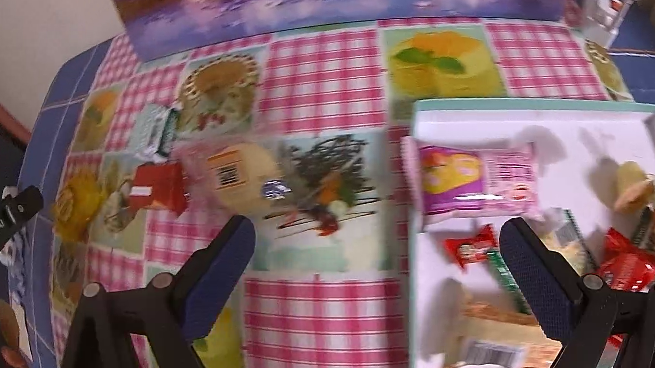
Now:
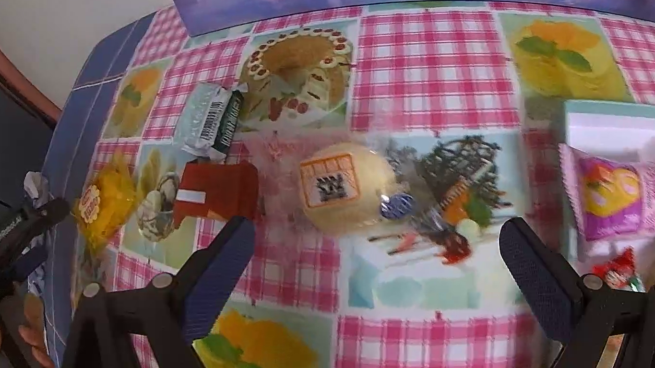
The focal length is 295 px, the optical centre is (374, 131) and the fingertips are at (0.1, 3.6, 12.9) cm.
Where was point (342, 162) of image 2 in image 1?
[233, 156]
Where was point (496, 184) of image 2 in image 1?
[362, 172]
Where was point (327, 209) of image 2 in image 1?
[226, 193]
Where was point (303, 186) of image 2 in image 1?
[209, 175]
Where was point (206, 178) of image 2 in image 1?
[151, 177]
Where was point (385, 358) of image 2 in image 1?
[279, 312]
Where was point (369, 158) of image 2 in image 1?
[257, 154]
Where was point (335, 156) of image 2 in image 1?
[229, 152]
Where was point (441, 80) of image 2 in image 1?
[325, 92]
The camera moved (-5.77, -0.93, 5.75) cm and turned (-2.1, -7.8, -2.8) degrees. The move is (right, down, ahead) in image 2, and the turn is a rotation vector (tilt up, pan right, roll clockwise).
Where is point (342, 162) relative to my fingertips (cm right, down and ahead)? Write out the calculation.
Match in image 1: (233, 156)
Lens distortion: too large to triangulate
Depth by eye ≈ 15.1 cm
Right of the camera = (x - centre x) · depth / focal length = (342 - 374) · 15.1 / 295 = -1.6 cm
Down from the camera = (y - centre y) · depth / focal length = (162 - 131) · 15.1 / 295 = 1.6 cm
From the fingertips = (right, down, depth) - fingertips = (-1.6, 1.6, 15.1) - (0.1, 3.6, 12.9) = (-1.7, -2.0, 2.2) cm
Between the fingers? no
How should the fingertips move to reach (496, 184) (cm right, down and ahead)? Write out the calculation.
Match in image 1: (362, 172)
Lens distortion: too large to triangulate
Depth by eye ≈ 17.5 cm
Right of the camera ≈ 7.8 cm
Down from the camera ≈ 3.4 cm
From the fingertips = (right, down, depth) - fingertips = (7.8, 3.4, 17.5) - (0.1, 3.6, 12.9) = (7.7, -0.2, 4.6) cm
Between the fingers? no
